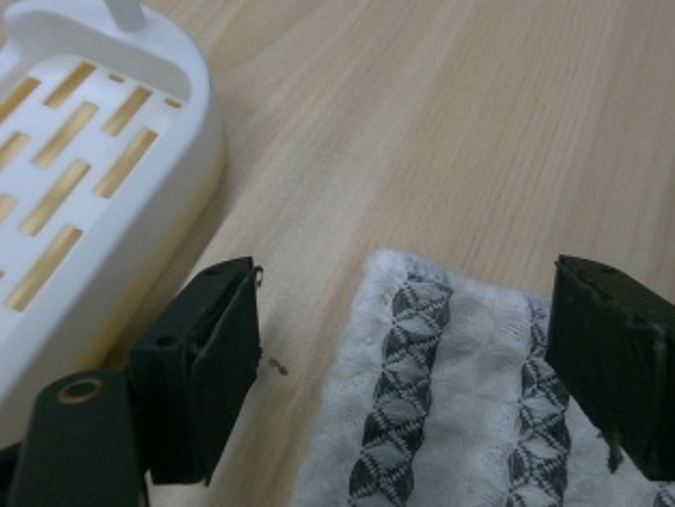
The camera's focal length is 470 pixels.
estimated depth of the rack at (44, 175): 117 millimetres.
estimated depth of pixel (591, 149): 144 millimetres.
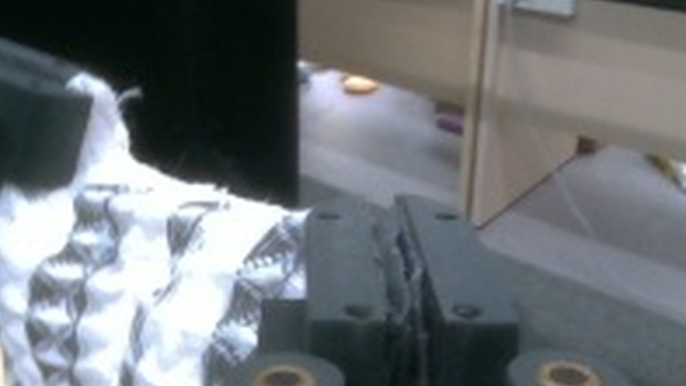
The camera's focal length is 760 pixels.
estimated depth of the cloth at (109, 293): 144 millimetres.
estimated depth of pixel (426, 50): 1761 millimetres.
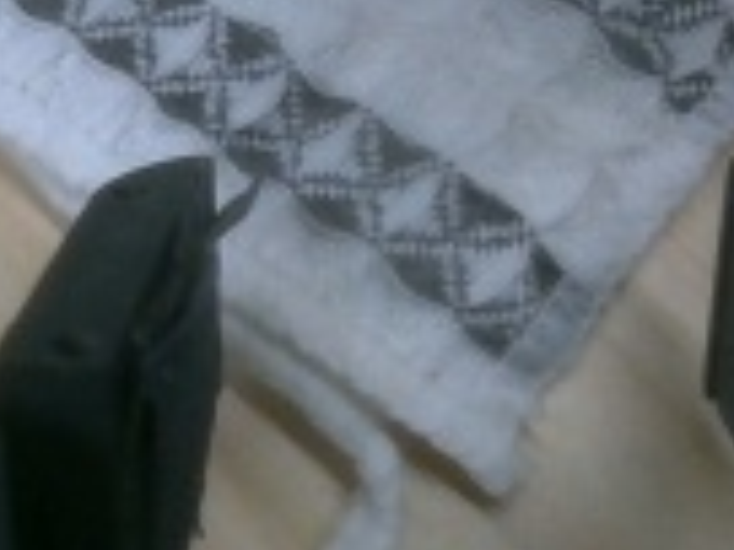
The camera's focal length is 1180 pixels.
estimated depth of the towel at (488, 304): 119 millimetres.
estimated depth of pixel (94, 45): 127 millimetres.
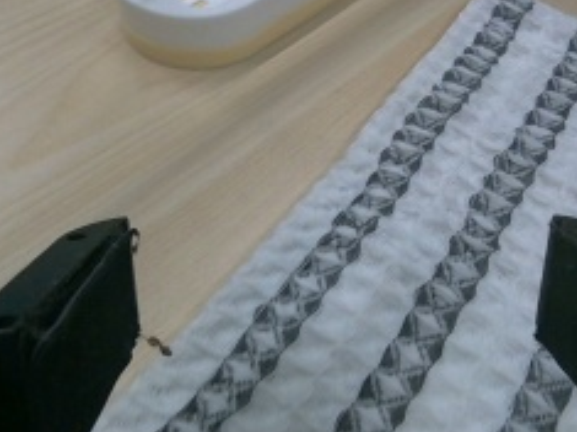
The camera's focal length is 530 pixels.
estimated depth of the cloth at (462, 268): 163 millimetres.
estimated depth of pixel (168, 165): 182 millimetres.
